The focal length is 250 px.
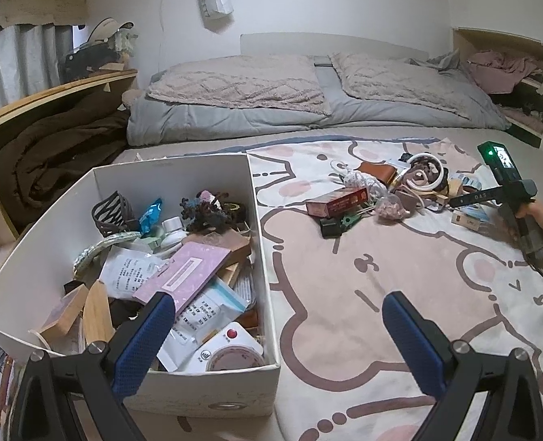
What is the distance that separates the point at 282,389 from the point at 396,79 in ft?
3.841

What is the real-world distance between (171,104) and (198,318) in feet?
2.613

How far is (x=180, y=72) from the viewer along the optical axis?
0.818 meters

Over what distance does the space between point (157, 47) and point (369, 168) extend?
3.956 ft

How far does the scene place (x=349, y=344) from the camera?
0.693 ft

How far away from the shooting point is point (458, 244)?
12.01 inches

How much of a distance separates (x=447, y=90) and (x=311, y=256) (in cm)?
121.0

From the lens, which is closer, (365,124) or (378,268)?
(378,268)

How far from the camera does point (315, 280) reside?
28.2cm

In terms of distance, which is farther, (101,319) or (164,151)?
(164,151)

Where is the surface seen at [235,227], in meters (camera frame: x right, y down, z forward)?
(-0.051, 0.011, 0.352)

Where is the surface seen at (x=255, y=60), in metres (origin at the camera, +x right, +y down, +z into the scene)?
(-0.076, -0.713, 0.943)

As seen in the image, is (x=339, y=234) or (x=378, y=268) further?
(x=339, y=234)

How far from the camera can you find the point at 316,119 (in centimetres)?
85.1

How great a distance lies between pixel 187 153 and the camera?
2.345 ft

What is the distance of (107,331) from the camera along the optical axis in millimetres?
183

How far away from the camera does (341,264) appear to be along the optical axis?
0.992ft
